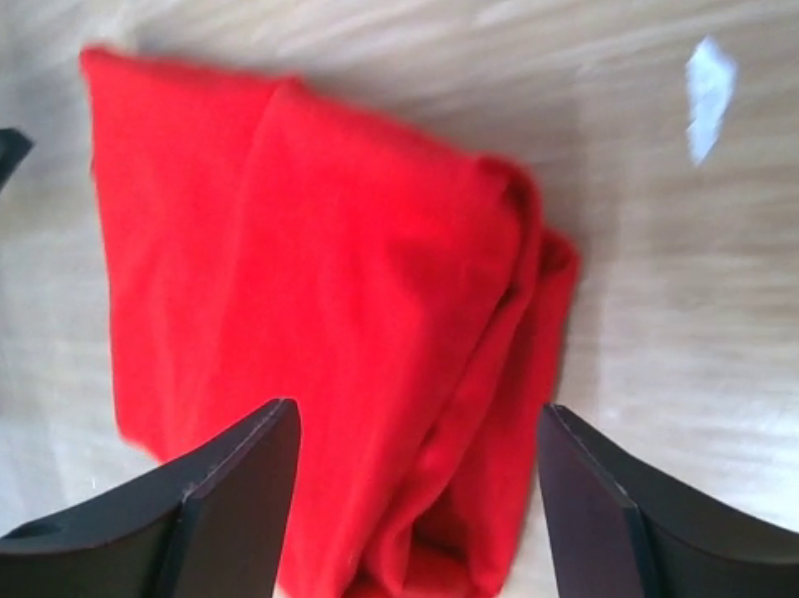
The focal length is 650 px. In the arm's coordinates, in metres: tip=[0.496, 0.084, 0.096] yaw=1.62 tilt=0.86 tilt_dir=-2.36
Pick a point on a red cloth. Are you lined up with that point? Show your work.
Red cloth: at (308, 251)
Spot straight below the gripper: (554, 345)
Gap right in the image: about -0.079 m
Gap up in the image: about 0.025 m
Image right, in the arm's axes = (cos(yaw), sin(yaw)) = (cos(1.62), sin(1.62)) = (-0.049, 0.999)
Image up, in the arm's axes = (-sin(yaw), cos(yaw)) = (-0.999, -0.049)
Move = gap right * image right + gap up * image up = -0.079 * (-0.049, 0.999) + 0.025 * (-0.999, -0.049) = (-0.021, -0.080) m
Target = tip + move = (0.496, 0.084) + (-0.021, -0.080) = (0.475, 0.004) m
Length of the move = sqrt((-0.021)^2 + (-0.080)^2) = 0.083 m
Lined up (within 0.02 m)? 0.083 >= 0.02, so no
